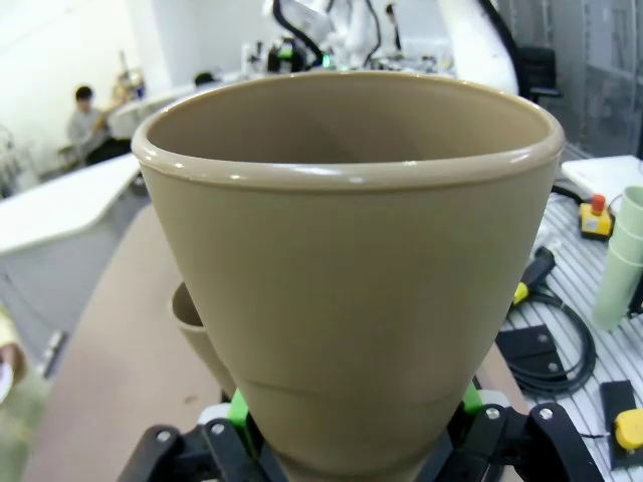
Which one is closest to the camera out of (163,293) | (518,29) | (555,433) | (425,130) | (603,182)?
(555,433)

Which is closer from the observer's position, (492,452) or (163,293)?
(492,452)

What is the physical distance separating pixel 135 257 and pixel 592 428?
837 millimetres

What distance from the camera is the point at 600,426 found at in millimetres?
365

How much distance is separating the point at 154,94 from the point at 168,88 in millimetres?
154

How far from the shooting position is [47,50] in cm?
289.9

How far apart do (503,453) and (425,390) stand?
3.9 centimetres

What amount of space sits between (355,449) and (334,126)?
9.1 centimetres

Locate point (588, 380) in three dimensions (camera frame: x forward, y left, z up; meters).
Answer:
(0.432, -0.415, -0.207)

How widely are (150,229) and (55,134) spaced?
13.648 ft

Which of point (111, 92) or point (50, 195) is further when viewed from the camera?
point (111, 92)

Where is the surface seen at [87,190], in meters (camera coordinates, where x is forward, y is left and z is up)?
(1.080, 0.810, 0.196)

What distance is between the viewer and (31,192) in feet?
4.246

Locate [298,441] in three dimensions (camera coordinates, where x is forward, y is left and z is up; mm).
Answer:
(87, 6, -51)

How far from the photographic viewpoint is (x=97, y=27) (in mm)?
2893

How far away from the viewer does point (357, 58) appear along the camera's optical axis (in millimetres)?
1652

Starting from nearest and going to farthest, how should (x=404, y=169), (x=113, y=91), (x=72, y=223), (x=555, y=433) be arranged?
1. (x=404, y=169)
2. (x=555, y=433)
3. (x=72, y=223)
4. (x=113, y=91)

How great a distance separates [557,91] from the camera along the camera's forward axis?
81.83 inches

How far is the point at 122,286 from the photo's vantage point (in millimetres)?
579

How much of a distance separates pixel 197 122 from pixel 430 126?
0.063 metres

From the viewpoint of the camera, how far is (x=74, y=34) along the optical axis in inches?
113.42

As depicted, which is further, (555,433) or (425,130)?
(425,130)

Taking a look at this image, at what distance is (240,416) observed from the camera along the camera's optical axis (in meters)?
0.098
